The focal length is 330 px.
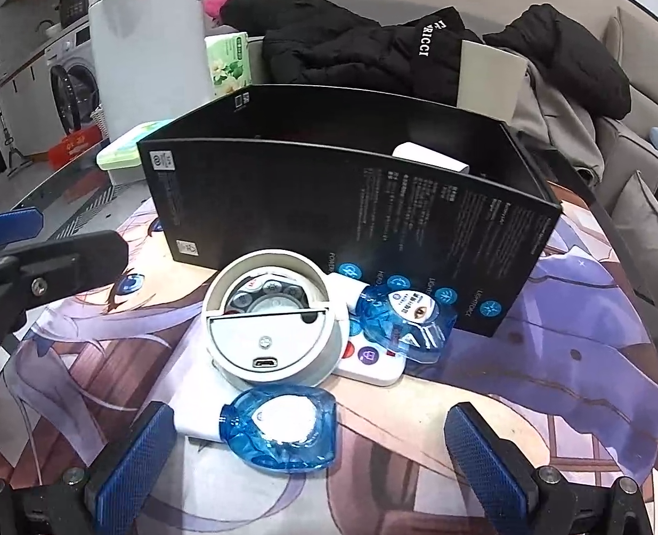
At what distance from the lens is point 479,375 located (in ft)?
0.414

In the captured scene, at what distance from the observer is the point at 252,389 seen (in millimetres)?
104

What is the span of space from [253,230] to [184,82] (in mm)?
290

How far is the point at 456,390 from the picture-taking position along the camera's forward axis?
12.1 cm

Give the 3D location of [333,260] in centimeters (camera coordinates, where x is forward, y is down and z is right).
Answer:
(14.3, -0.3, 0.2)

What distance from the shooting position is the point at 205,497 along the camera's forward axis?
8.5 cm

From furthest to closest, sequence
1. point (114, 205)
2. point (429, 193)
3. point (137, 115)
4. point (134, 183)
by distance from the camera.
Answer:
point (137, 115) → point (134, 183) → point (114, 205) → point (429, 193)

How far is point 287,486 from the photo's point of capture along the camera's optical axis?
0.299 ft

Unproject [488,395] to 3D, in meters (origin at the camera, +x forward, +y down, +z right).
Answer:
(0.119, 0.052, 0.069)

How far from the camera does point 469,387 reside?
12.2 centimetres

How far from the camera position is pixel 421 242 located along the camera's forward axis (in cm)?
12.3

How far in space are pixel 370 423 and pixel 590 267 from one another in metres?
0.214

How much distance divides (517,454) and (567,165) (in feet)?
1.613

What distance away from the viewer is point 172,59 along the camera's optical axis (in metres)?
0.277

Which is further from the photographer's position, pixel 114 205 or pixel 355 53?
pixel 355 53

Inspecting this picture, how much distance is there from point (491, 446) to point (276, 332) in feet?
0.262

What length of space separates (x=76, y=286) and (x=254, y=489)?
89 millimetres

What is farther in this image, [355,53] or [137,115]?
[355,53]

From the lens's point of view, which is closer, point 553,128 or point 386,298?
point 386,298

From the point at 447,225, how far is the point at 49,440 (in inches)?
7.45

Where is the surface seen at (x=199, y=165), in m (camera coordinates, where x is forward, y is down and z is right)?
(0.127, -0.045, -0.054)

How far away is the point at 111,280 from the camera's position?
0.314 feet

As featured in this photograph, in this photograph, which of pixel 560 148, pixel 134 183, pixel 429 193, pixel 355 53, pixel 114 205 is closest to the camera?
pixel 429 193
